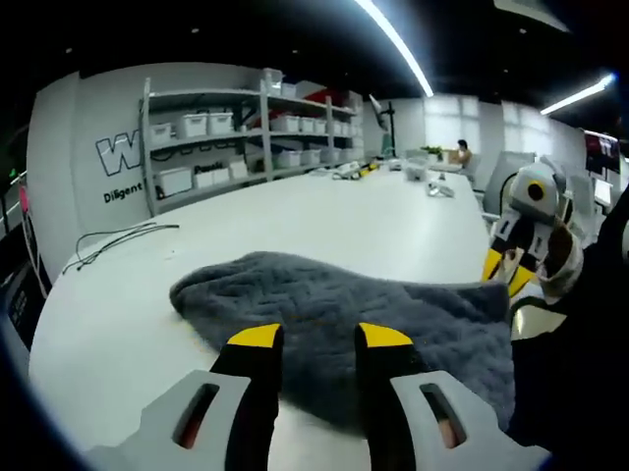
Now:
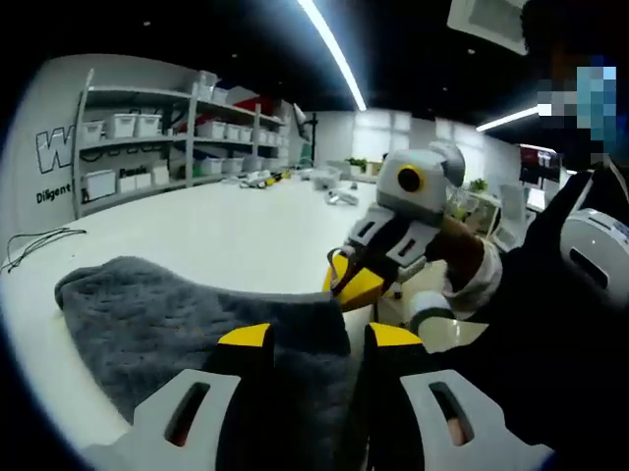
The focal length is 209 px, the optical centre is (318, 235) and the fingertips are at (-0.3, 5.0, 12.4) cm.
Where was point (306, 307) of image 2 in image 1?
[490, 291]
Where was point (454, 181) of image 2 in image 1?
[560, 190]
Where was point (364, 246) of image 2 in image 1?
[505, 242]
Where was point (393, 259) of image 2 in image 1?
[532, 255]
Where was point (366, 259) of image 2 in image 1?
[507, 252]
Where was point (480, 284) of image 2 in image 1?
[567, 271]
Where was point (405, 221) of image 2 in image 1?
[530, 222]
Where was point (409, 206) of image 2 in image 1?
[534, 211]
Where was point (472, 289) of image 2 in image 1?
[561, 276]
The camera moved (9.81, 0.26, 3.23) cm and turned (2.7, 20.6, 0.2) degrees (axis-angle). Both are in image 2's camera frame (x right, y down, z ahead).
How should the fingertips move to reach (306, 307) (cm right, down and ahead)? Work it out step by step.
In image 1: (490, 291)
Lens distortion: too large to triangulate
Estimated depth ≈ 14.2 cm
Right of the camera ≈ -0.8 cm
Down from the camera ≈ 5.2 cm
From the fingertips = (right, down, depth) − fingertips = (-0.8, 5.2, 14.2) − (-0.3, 5.0, 12.4) = (-0.5, 0.2, 1.8) cm
Between the fingers? no
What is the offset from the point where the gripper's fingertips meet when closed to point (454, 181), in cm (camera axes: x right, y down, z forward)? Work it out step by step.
In image 1: (560, 190)
Lens distortion: too large to triangulate
Estimated depth ≈ 16.3 cm
Right of the camera ≈ 12.9 cm
Down from the camera ≈ -5.1 cm
From the fingertips = (right, down, depth) − fingertips = (12.9, -5.1, 16.3) − (-0.3, 5.0, 12.4) = (13.2, -10.1, 3.9) cm
Between the fingers? no
